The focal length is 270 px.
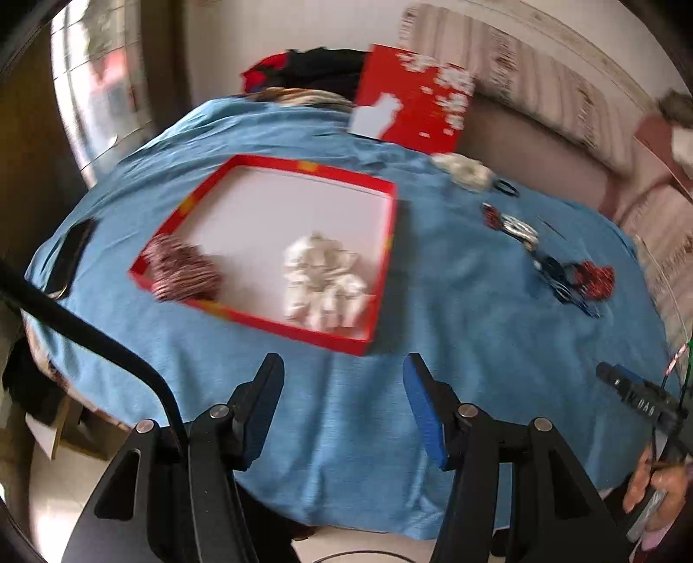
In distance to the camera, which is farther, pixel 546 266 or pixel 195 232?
pixel 546 266

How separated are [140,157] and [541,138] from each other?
0.983 metres

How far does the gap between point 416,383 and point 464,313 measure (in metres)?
0.204

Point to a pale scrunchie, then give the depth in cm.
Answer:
(464, 171), 43.2 cm

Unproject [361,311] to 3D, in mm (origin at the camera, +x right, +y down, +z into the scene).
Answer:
(14, 18, 221)

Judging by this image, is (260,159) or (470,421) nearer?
(470,421)

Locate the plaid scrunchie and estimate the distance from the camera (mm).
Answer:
(184, 273), 201 mm

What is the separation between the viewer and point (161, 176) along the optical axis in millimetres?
361

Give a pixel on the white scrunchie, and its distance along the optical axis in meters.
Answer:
(323, 286), 0.238 meters

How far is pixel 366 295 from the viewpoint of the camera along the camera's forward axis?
0.228 metres

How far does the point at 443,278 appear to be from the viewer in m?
0.298

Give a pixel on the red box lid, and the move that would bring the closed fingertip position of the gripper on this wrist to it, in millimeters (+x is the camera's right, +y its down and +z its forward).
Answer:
(416, 108), offset (152, -419, 326)

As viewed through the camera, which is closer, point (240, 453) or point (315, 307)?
point (240, 453)

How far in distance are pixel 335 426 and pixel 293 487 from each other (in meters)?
0.064

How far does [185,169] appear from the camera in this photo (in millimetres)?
377

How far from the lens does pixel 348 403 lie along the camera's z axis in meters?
0.202

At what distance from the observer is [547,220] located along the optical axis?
43.5 cm

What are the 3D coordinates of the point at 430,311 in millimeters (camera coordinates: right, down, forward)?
(89, 22, 266)

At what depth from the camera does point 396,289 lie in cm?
27.8

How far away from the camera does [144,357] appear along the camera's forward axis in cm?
19.6

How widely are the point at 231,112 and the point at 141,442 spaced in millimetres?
724

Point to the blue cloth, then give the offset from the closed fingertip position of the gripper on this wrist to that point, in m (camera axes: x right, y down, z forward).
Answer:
(455, 312), offset (0.120, -0.010, 0.140)
